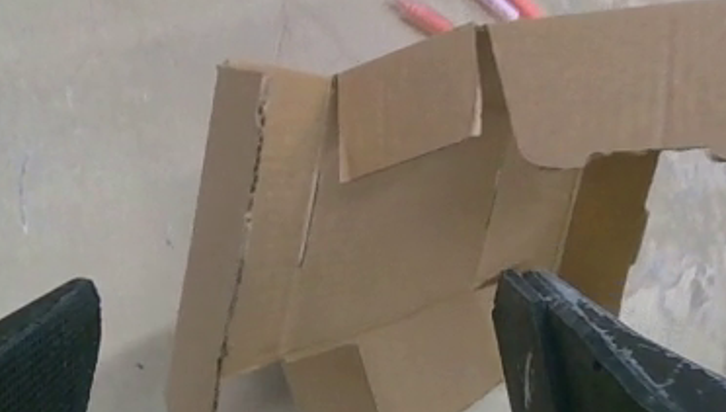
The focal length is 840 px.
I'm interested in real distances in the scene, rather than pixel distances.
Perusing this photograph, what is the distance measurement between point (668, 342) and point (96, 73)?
1.156 feet

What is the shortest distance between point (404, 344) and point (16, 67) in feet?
0.61

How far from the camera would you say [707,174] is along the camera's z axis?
57.0 centimetres

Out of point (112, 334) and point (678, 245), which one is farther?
point (678, 245)

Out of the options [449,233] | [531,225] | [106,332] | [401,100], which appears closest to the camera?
[401,100]

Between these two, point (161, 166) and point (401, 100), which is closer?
point (401, 100)

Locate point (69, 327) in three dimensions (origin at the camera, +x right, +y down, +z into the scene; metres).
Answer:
(-0.045, 0.018, 0.129)

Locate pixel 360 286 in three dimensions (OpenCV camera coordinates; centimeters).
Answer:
(-0.1, 2.7, 29.6)

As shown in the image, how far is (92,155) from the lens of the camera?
1.099ft

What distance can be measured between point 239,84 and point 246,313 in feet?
0.22

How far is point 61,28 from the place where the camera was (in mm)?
343

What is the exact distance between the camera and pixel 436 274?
1.134 feet

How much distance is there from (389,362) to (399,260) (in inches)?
1.46

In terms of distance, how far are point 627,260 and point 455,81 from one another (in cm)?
19.7

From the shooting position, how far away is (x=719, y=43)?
19.8 centimetres

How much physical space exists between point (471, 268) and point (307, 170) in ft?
0.47

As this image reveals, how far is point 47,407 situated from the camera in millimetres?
122

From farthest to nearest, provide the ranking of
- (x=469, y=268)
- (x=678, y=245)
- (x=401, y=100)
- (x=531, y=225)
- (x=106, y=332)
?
1. (x=678, y=245)
2. (x=531, y=225)
3. (x=469, y=268)
4. (x=106, y=332)
5. (x=401, y=100)

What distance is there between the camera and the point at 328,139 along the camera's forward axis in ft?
0.83

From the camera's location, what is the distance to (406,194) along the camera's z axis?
0.31 meters

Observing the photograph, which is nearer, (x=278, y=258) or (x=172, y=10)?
(x=278, y=258)

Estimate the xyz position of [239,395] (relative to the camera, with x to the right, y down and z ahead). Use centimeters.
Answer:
(-5.0, 7.5, 34.1)

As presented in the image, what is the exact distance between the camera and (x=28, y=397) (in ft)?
0.38
